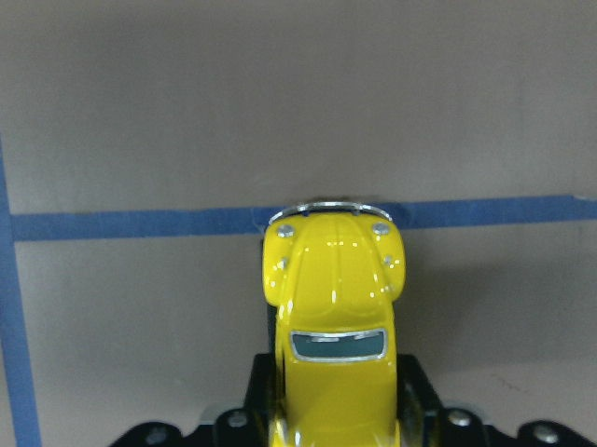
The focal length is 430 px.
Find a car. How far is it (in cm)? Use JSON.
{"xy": [336, 288], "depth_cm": 14.0}
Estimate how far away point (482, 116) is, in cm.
16.1
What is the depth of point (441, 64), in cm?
15.8
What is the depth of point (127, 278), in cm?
16.5
